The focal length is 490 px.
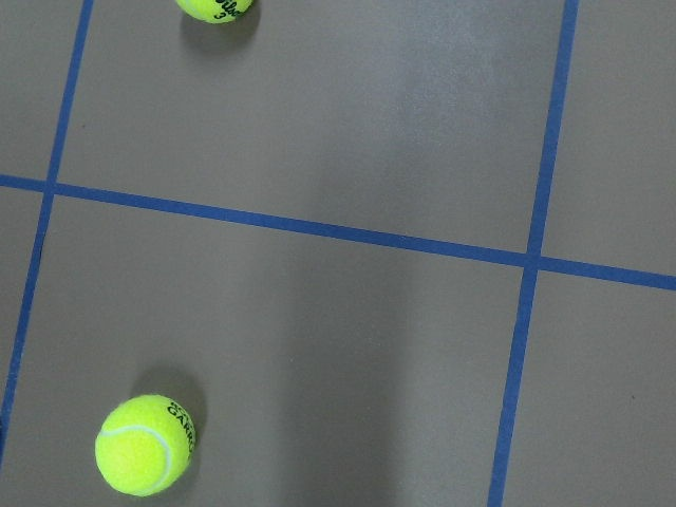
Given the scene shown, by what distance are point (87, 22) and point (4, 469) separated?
15.44 inches

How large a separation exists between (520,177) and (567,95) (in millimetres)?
71

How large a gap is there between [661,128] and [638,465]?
24.1cm

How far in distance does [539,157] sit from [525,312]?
115 millimetres

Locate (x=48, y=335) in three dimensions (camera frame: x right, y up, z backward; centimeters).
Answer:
(-24.7, -7.1, -41.3)

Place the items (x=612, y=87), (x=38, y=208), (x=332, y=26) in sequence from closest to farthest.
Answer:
(x=612, y=87), (x=332, y=26), (x=38, y=208)

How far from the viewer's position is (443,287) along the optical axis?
14.50 inches

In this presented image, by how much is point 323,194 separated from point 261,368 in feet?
0.477

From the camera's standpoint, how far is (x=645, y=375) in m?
0.344

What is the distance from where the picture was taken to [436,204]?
37.2cm

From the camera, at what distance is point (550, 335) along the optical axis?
35.5cm

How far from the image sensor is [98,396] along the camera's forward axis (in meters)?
0.403

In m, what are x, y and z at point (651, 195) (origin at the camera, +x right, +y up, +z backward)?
(0.226, 0.040, -0.350)

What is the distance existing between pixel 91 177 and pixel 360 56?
0.249 meters

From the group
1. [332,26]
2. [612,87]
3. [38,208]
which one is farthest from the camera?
[38,208]

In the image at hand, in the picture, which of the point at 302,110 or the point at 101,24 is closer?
the point at 302,110

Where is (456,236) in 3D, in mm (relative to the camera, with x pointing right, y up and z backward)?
(90, 12, -369)

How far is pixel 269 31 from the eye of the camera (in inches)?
15.76

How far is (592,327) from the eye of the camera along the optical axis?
35.1 cm

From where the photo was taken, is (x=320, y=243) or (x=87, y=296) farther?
(x=87, y=296)

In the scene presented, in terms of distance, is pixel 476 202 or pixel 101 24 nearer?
pixel 476 202

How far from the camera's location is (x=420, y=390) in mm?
366

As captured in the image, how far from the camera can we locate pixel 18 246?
0.422 m
